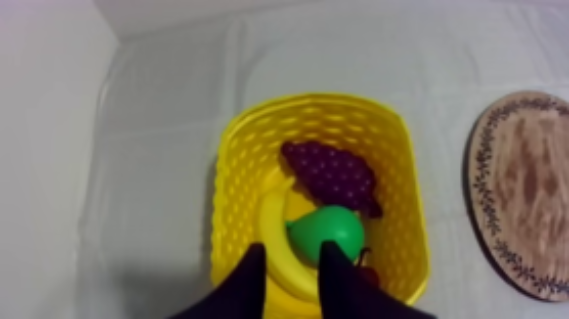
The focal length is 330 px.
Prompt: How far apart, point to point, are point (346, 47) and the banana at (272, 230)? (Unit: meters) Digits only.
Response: 0.289

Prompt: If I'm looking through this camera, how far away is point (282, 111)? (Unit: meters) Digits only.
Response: 0.336

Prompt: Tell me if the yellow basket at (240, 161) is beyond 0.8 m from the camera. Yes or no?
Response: no

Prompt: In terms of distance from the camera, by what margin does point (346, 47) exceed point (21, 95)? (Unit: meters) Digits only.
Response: 0.138

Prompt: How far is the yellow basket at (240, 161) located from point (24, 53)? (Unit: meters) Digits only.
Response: 0.346

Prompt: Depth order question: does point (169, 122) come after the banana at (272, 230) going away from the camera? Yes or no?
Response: yes

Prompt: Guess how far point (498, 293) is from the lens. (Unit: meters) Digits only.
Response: 0.311

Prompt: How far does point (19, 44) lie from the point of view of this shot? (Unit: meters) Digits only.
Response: 0.314

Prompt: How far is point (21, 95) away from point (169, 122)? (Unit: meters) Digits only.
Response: 0.230

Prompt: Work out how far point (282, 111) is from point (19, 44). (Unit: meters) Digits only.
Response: 0.374

